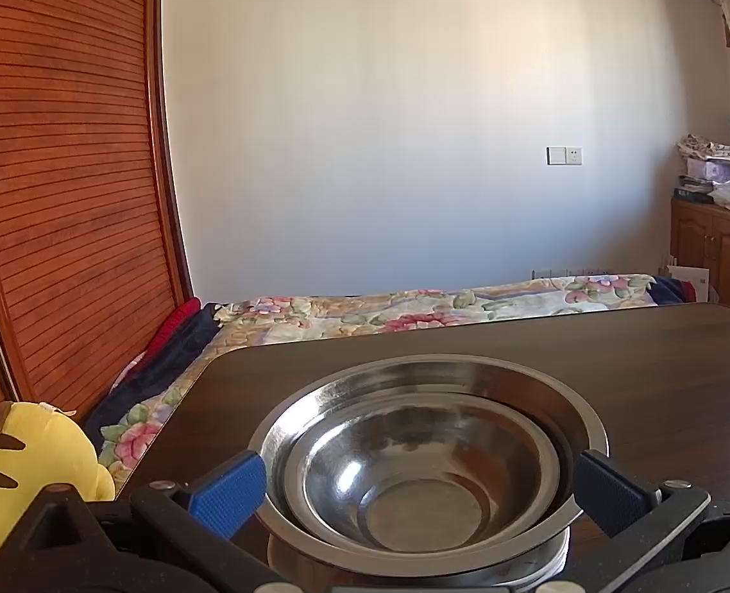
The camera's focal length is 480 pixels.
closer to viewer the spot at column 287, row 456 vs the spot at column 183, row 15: spot at column 287, row 456
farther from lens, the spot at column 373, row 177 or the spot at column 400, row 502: spot at column 373, row 177
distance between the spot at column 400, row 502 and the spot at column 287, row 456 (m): 0.06
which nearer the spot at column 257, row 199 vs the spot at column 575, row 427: spot at column 575, row 427
